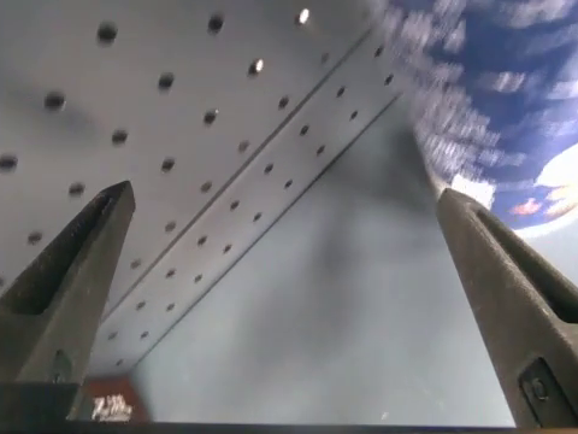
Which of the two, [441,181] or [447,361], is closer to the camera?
[441,181]

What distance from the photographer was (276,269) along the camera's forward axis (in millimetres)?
223

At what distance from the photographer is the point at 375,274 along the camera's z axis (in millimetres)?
201

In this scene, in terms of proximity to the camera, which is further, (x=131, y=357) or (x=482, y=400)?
(x=131, y=357)

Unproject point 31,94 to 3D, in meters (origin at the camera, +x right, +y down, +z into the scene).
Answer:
(-0.073, -0.035, 0.105)

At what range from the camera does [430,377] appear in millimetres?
179

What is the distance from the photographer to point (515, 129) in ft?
0.281

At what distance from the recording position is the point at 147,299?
0.205 meters

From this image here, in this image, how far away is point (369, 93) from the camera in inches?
8.09

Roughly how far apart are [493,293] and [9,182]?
143mm

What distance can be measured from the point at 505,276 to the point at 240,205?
0.131m

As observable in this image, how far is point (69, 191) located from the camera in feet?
0.437

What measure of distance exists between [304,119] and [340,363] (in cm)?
12.0

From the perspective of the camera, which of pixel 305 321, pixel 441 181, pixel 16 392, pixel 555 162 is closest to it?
pixel 16 392

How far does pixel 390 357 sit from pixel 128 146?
0.148m

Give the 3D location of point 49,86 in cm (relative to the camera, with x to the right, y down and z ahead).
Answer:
(-6.9, -3.8, 10.6)

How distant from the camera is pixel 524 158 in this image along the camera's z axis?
0.320ft

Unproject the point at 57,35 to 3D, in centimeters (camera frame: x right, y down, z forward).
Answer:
(-6.2, -4.9, 9.9)

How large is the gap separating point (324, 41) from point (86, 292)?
132 mm

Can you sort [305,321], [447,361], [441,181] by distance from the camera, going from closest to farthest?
[441,181]
[447,361]
[305,321]

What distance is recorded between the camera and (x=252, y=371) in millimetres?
211

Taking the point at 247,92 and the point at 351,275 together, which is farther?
the point at 351,275

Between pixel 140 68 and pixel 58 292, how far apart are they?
7.6cm
